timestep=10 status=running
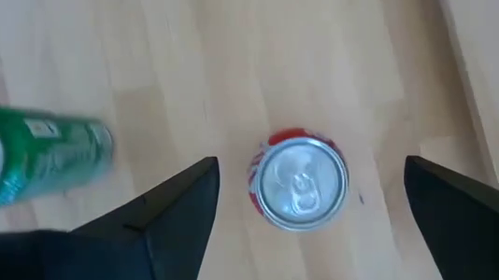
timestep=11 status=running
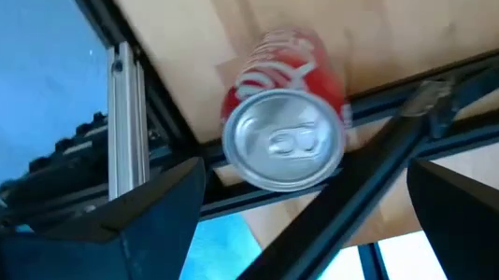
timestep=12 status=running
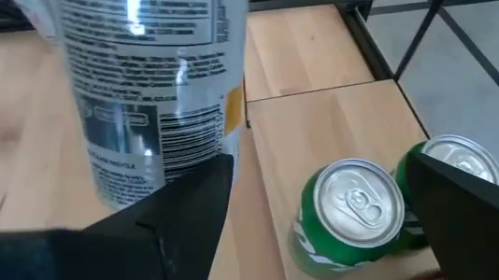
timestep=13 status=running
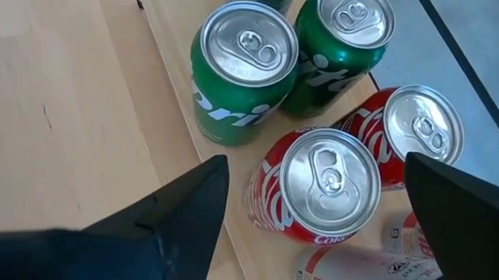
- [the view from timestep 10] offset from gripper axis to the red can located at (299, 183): 0.2 centimetres left and 4.0 centimetres down.
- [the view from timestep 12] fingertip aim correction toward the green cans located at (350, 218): 2.9 centimetres right and 6.3 centimetres down.
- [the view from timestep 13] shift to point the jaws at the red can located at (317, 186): 0.6 centimetres right and 3.0 centimetres down.
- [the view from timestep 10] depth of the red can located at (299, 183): 17.4 centimetres.
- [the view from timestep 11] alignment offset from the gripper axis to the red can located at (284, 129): 1.1 centimetres left and 0.2 centimetres up.
